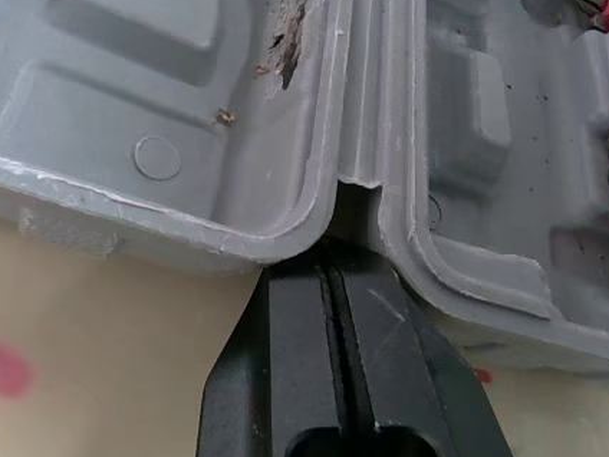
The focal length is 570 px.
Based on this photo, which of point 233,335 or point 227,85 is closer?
point 233,335

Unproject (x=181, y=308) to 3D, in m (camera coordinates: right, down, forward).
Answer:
(-0.018, 0.012, 0.084)

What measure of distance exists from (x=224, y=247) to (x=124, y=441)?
0.030m

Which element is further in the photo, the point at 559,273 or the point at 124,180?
the point at 559,273

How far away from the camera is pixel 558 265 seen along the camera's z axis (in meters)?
0.118

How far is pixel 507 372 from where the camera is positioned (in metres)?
0.108

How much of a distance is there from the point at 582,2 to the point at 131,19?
0.118m

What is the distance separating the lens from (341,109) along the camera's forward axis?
0.087 metres

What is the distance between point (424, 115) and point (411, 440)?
51 millimetres

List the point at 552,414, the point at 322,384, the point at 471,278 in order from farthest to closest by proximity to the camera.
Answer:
the point at 552,414, the point at 471,278, the point at 322,384

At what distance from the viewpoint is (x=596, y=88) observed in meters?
0.131

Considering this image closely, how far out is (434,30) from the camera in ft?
0.423

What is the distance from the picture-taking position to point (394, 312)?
2.90 inches

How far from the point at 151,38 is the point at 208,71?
1.2 centimetres

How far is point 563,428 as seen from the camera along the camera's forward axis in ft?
0.354

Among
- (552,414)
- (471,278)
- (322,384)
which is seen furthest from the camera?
(552,414)

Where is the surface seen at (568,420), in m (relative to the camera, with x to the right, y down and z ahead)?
(0.049, 0.035, 0.109)

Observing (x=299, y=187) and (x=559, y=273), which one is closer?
(x=299, y=187)

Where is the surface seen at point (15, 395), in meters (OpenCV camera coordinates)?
(-0.039, 0.023, 0.075)

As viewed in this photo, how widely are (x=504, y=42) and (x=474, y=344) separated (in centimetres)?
8.0

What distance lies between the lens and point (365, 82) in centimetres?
9.2

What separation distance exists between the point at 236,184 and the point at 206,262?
20 mm

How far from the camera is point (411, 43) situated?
96mm
